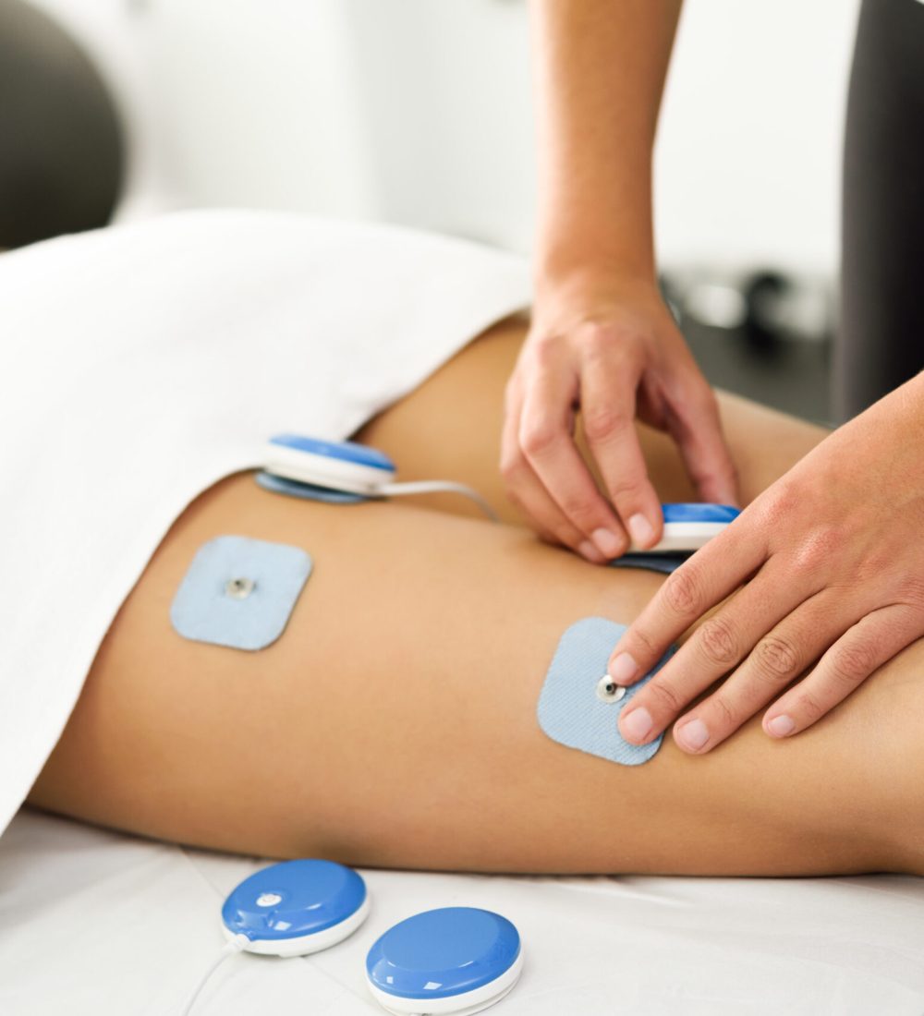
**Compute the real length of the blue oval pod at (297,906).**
5.4 centimetres

